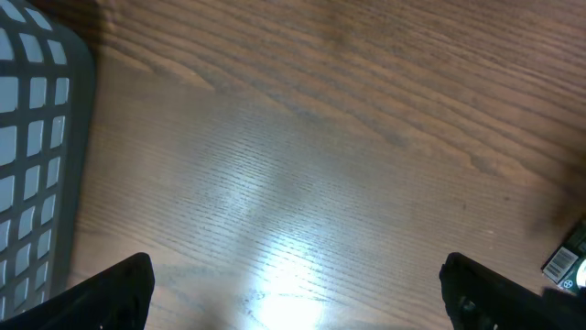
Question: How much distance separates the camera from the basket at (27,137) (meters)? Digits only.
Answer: 0.207

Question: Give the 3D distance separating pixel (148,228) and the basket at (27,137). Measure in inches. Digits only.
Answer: 5.7

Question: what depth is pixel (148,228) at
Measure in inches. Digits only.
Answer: 12.5

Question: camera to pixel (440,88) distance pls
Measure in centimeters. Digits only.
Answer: 25.7

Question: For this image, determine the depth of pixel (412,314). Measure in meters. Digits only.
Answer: 0.321

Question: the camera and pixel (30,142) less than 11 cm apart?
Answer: No

